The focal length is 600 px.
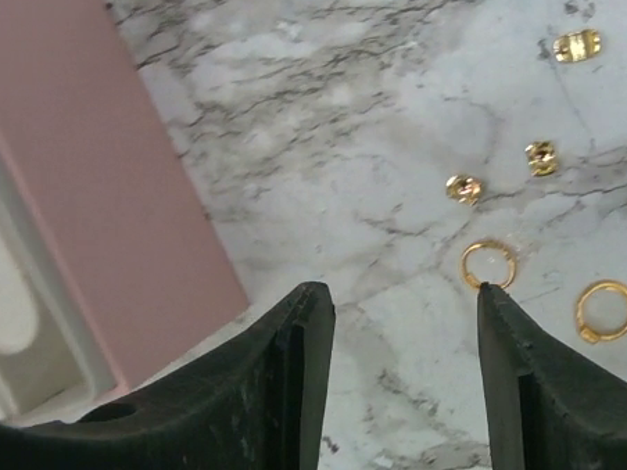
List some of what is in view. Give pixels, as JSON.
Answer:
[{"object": "gold ring", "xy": [488, 264]}]

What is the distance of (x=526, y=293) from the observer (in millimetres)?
224

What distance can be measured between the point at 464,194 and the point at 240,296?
0.111 m

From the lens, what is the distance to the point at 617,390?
76mm

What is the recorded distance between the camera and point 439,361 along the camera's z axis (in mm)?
248

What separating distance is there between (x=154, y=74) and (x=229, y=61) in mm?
37

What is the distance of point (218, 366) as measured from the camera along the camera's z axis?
0.318ft

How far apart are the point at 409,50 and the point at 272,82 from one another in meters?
0.059

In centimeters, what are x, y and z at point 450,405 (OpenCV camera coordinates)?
(5.8, 7.3, 25.1)

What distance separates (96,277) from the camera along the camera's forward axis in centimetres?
21.7

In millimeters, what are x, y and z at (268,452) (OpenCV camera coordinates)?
(-6, 32, 92)

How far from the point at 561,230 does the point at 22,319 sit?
18.6 cm

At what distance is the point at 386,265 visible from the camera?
0.809ft

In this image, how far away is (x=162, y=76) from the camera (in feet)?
0.882

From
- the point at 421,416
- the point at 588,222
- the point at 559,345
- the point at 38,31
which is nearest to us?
the point at 559,345

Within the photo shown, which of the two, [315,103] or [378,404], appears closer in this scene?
[315,103]

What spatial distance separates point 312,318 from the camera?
124 millimetres

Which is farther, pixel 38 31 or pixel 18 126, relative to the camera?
pixel 38 31
